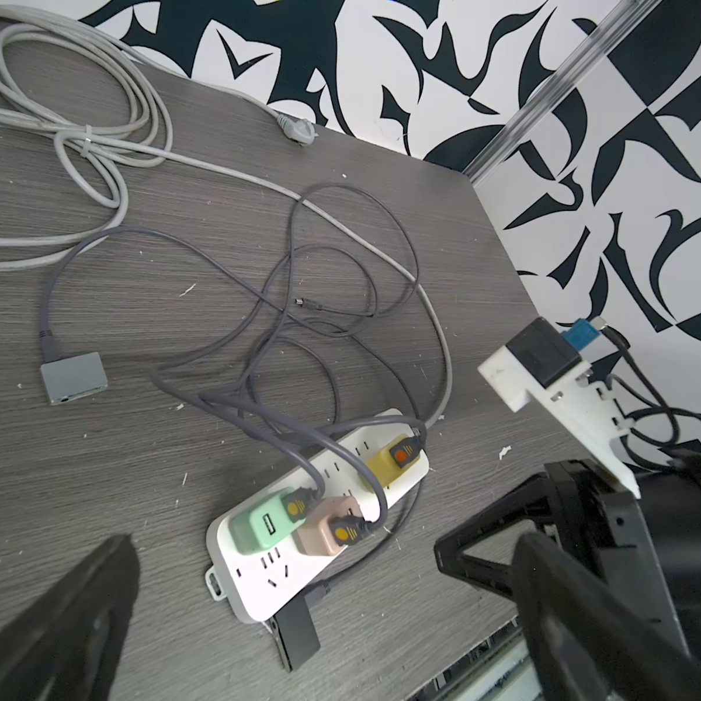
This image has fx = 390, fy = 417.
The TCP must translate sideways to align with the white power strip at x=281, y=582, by 2.7 cm to the left.
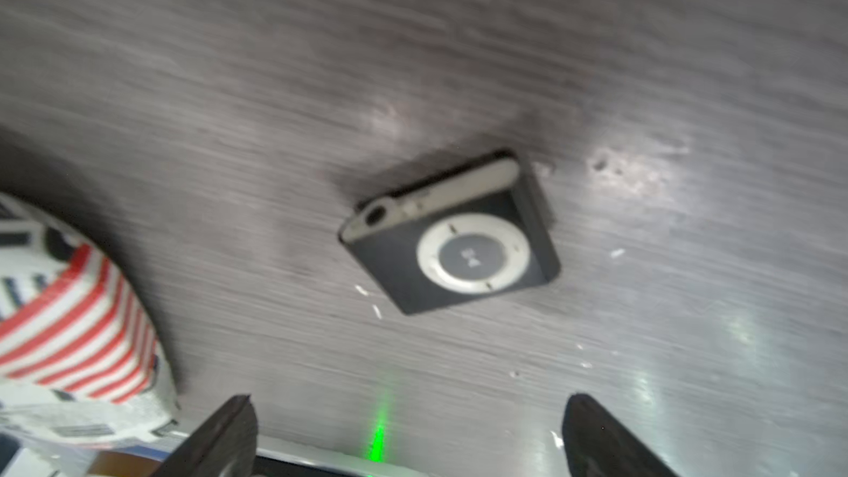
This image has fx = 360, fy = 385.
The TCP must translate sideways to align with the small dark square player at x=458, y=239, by 1.1 cm to the right.
